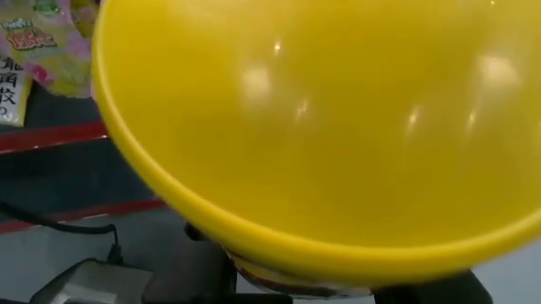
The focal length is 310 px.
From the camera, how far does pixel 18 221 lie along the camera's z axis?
94.8 centimetres

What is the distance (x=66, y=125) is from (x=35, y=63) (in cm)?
12.2

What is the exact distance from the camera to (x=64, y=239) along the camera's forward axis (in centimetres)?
100.8

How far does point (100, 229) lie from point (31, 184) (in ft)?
0.801

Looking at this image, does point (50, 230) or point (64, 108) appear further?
point (50, 230)

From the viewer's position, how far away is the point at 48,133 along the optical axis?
2.044 ft

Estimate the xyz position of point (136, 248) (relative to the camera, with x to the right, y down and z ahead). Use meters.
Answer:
(-0.445, 0.320, 1.027)

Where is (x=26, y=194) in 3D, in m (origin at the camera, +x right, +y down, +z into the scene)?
(-0.752, 0.132, 0.954)

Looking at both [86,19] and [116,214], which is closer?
[86,19]

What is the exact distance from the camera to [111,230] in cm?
102.9

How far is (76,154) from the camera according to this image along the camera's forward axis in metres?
0.994

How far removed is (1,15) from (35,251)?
2.612 ft

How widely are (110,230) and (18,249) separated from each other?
28.0cm

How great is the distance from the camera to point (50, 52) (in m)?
0.545

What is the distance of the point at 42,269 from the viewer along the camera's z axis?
0.981 meters

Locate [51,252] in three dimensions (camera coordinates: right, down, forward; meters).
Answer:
(-0.705, 0.323, 0.995)

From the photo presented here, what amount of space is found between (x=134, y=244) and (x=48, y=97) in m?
0.578

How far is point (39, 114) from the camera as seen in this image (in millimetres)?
619

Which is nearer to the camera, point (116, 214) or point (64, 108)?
point (64, 108)

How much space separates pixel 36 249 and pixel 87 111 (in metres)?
0.660

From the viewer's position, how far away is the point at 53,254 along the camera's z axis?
0.994 metres
